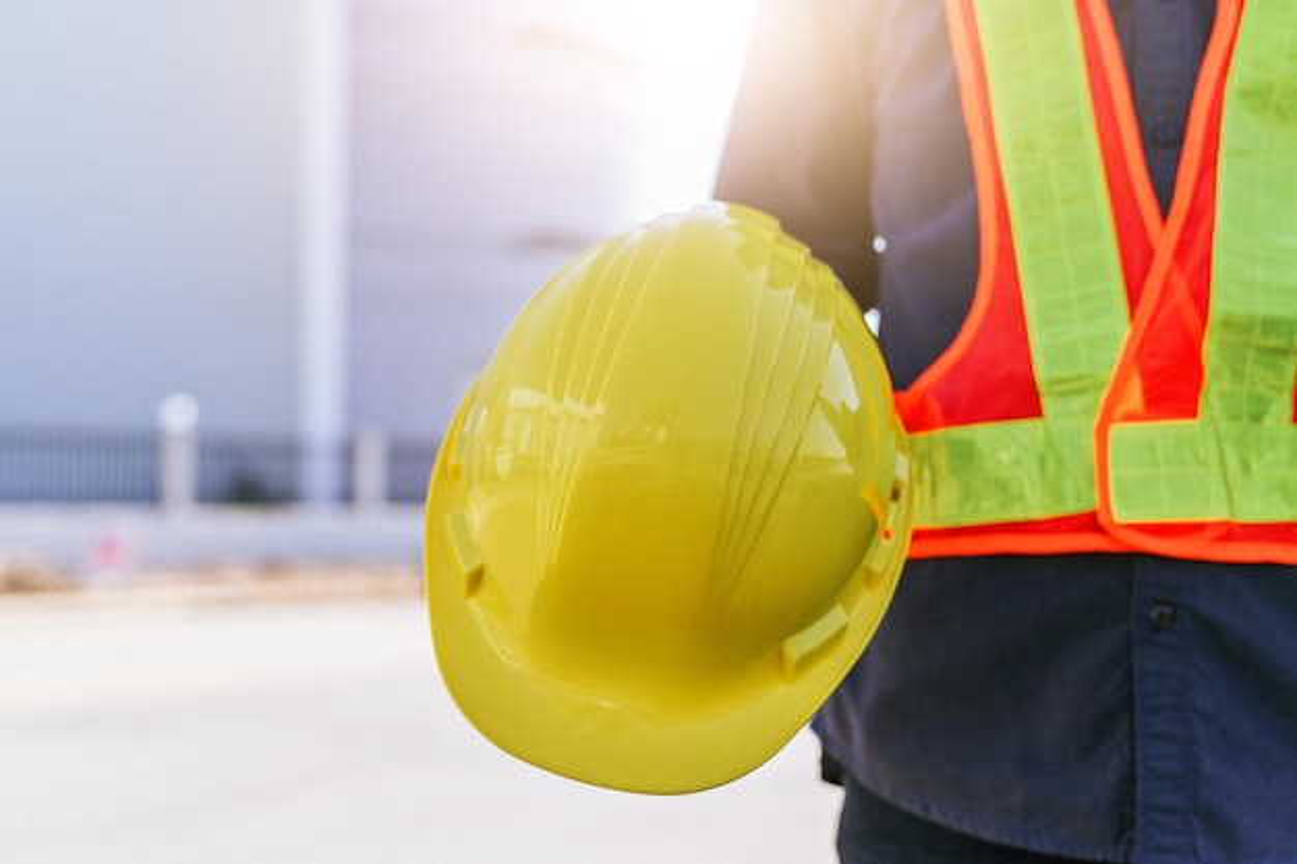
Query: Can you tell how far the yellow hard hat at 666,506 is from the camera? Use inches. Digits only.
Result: 34.1
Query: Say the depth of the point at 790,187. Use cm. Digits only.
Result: 91.3
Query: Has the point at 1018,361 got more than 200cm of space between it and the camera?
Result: no
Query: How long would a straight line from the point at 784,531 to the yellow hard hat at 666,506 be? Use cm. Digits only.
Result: 5.3
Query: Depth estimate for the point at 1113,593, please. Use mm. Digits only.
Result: 874
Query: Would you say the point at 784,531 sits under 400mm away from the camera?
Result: no
